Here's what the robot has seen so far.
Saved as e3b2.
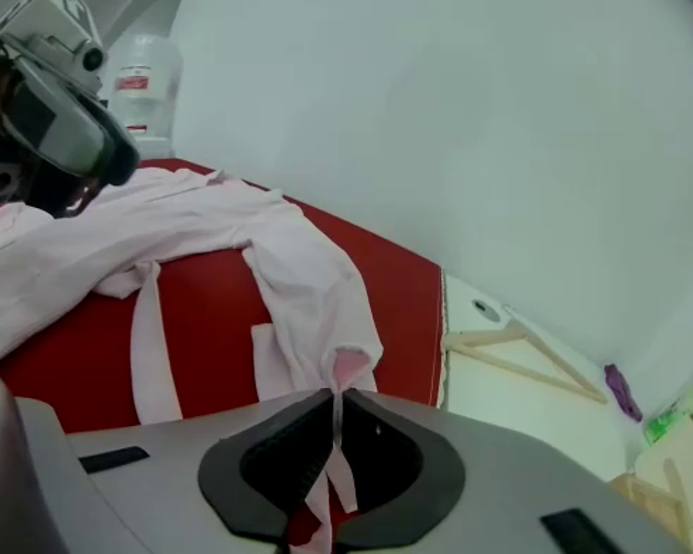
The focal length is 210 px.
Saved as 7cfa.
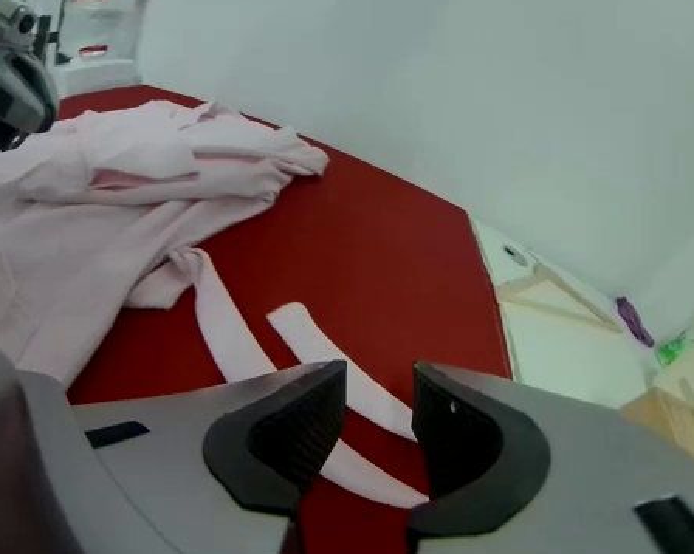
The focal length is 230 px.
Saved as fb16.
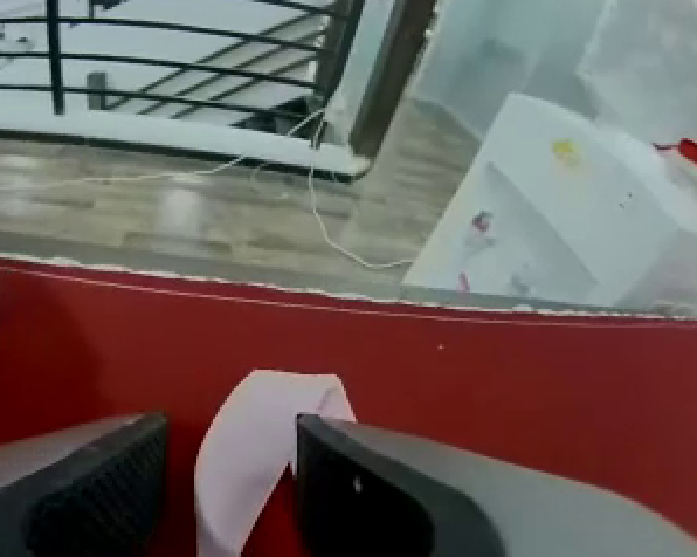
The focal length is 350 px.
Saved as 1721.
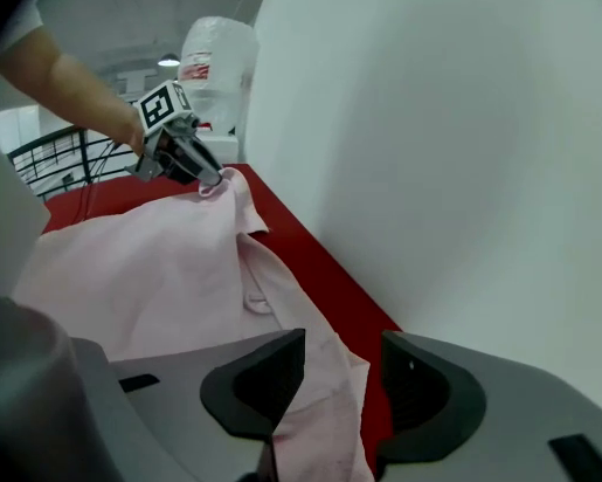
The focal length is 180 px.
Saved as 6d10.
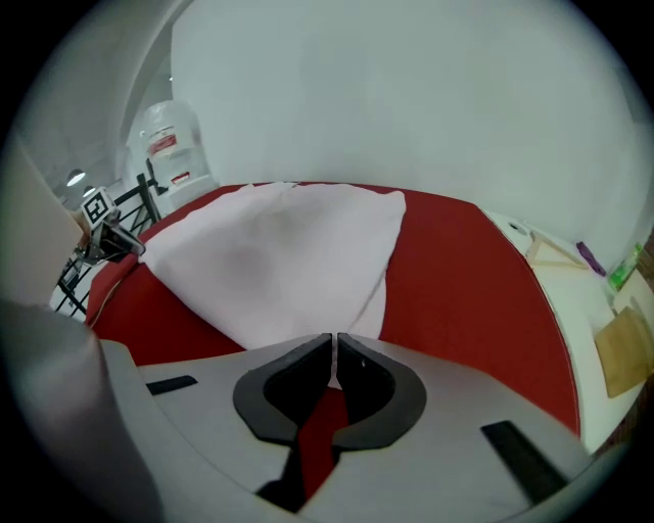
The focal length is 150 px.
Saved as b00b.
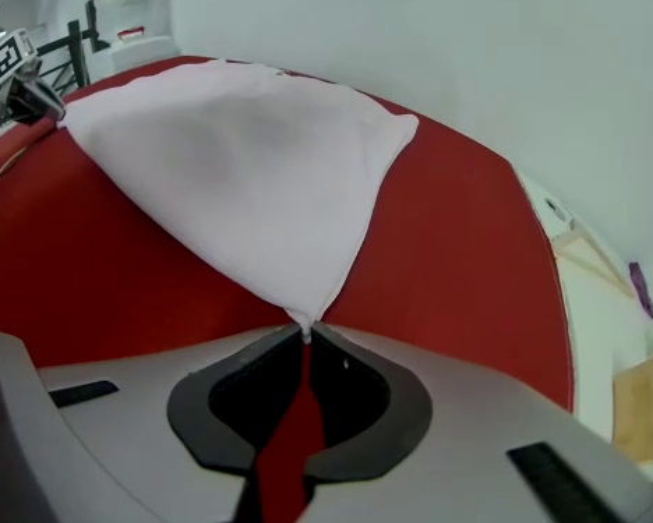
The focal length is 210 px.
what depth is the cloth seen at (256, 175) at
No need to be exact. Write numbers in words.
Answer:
Five inches
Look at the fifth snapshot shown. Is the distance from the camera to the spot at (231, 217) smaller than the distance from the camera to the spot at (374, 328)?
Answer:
No
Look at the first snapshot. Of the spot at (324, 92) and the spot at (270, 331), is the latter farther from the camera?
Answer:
No
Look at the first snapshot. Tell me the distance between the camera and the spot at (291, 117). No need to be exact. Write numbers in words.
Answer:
Twenty inches
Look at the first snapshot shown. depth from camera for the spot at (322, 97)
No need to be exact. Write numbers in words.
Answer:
Eighteen inches
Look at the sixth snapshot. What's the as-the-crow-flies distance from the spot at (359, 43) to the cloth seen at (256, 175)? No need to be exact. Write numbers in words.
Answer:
Twenty inches
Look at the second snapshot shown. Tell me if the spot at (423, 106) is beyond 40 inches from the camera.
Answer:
No
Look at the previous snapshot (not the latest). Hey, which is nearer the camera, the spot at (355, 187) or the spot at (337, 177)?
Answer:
The spot at (355, 187)
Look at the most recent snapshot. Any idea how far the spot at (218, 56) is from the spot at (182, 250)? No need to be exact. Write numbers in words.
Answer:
Thirty-two inches
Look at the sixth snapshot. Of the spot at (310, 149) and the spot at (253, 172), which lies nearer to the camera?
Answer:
The spot at (253, 172)
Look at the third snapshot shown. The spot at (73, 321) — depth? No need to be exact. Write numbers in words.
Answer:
Four inches
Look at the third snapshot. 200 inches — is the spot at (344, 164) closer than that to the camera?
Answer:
Yes
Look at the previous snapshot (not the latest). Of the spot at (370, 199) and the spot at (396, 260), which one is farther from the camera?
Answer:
The spot at (370, 199)
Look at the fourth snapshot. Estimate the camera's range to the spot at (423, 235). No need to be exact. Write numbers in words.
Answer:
Six inches
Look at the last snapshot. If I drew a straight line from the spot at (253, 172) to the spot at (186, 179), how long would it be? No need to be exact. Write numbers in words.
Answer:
Two inches
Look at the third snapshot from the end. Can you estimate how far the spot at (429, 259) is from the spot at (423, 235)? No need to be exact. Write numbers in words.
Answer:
One inch
